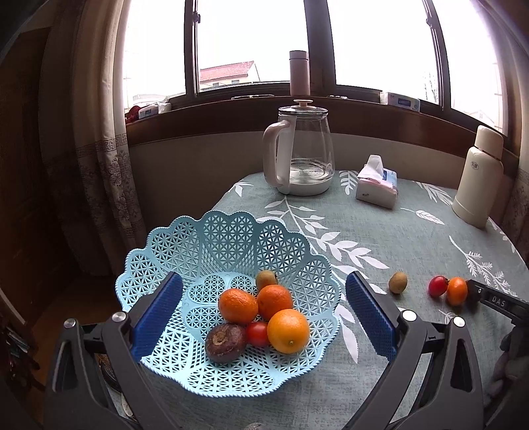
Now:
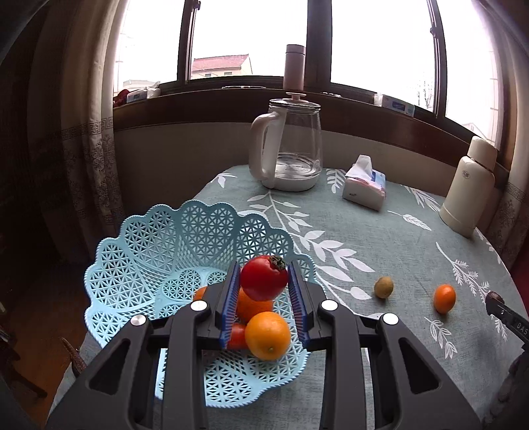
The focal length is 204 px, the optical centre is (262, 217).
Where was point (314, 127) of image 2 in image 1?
[324, 131]
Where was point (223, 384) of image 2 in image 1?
[247, 378]
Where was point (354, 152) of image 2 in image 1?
[364, 152]
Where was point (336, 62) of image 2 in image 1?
[340, 64]
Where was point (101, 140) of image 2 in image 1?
[116, 156]
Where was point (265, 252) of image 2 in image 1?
[284, 255]
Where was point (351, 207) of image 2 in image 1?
[364, 207]
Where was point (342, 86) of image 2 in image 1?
[348, 87]
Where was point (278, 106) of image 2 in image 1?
[287, 114]
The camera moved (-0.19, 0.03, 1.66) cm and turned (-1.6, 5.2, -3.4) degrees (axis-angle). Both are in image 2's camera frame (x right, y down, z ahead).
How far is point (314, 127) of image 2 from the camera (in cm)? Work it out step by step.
Match in image 1: (324, 131)
Lens distortion: too large to triangulate
Estimated depth ≈ 38.8 cm
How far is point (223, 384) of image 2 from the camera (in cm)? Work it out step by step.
Match in image 1: (247, 378)
Lens distortion: too large to triangulate
Estimated depth ≈ 11.1 cm
